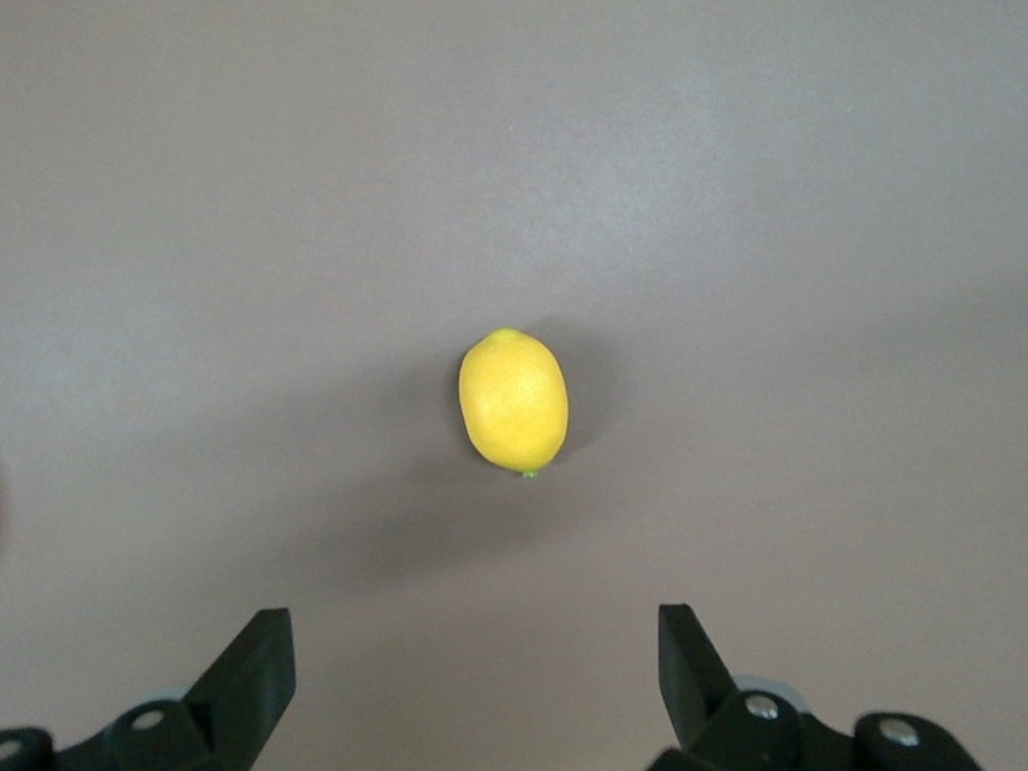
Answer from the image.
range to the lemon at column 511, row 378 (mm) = 356
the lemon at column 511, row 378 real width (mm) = 64
